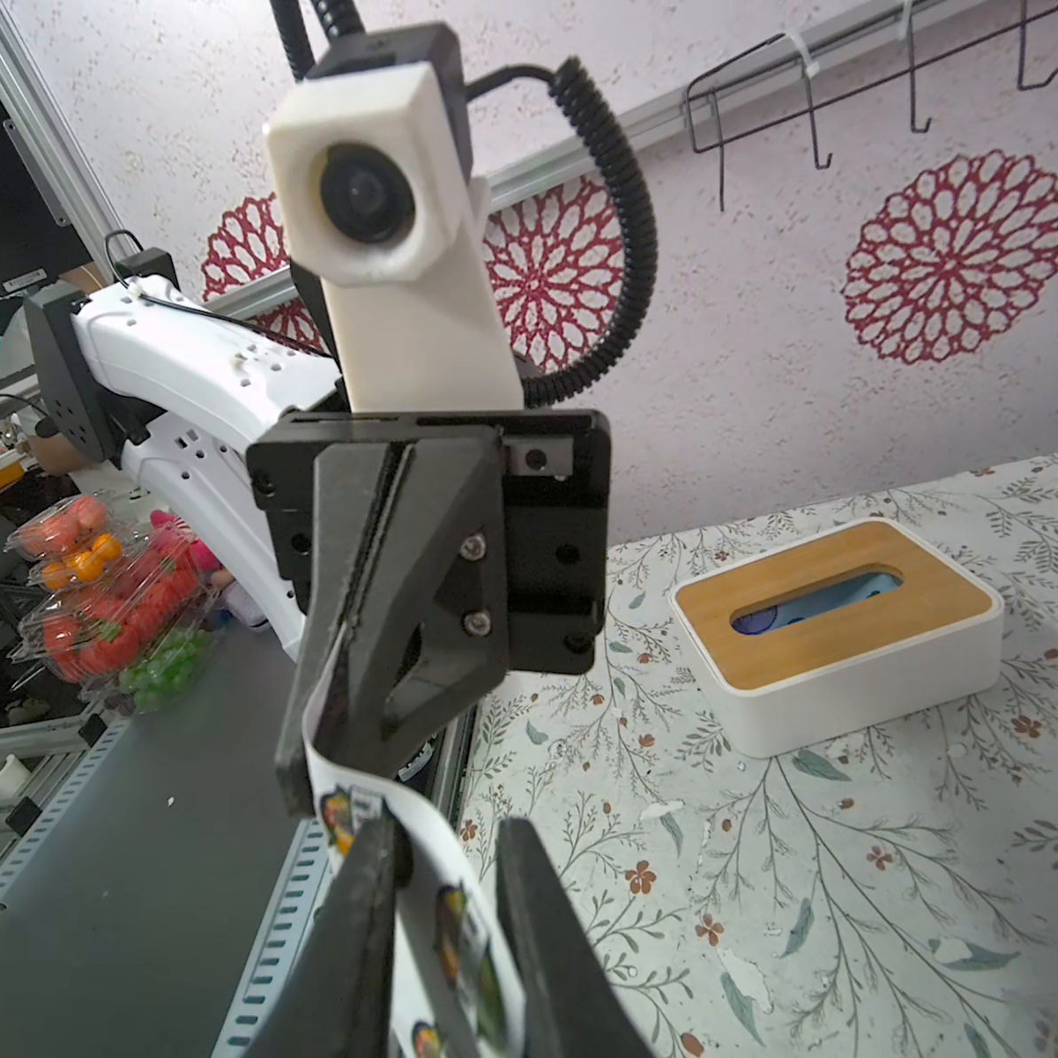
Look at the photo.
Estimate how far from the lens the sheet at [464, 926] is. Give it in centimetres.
Roughly 7.8 centimetres from the viewpoint.
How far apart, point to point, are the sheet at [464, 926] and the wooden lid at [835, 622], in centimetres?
About 42.2 centimetres.
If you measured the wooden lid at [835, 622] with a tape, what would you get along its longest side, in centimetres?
Maybe 17.0 centimetres.
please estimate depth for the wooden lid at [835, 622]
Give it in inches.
Depth: 16.0 inches.
